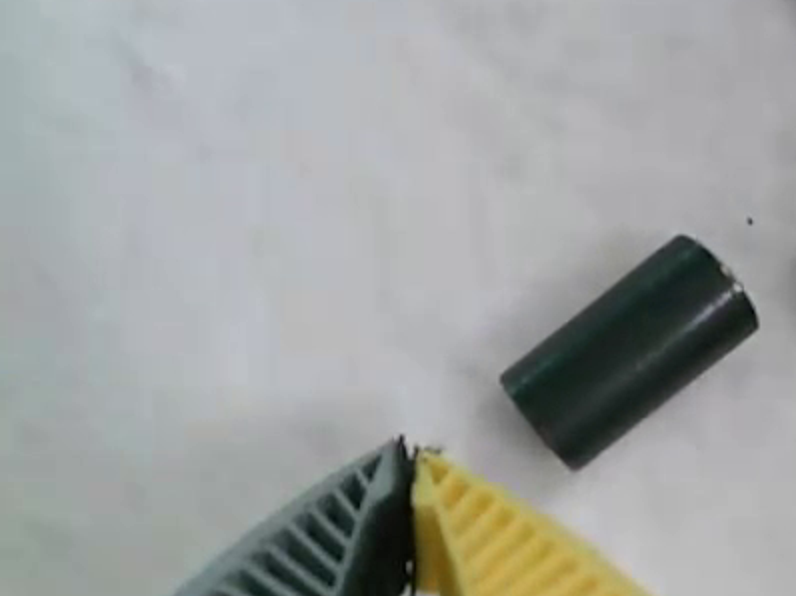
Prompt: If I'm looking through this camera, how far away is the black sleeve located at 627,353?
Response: It's 0.136 m away.

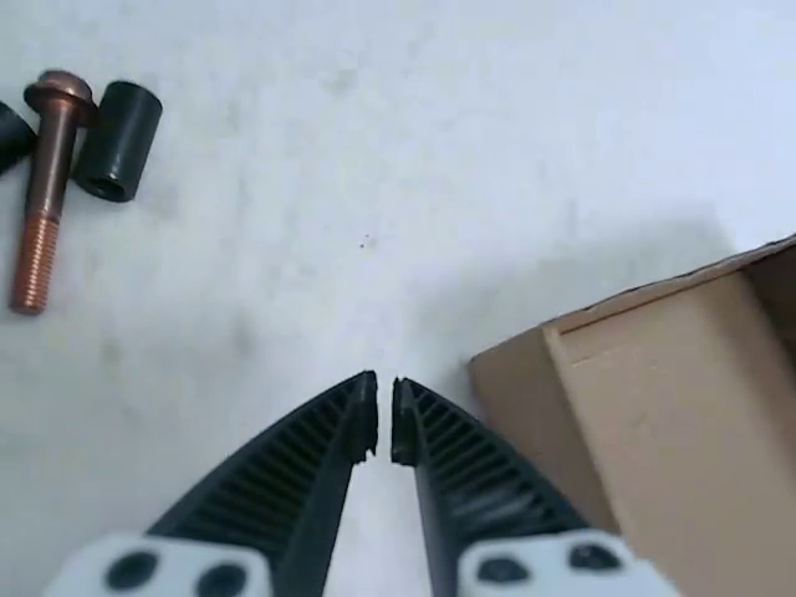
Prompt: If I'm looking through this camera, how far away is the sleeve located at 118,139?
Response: It's 0.167 m away.

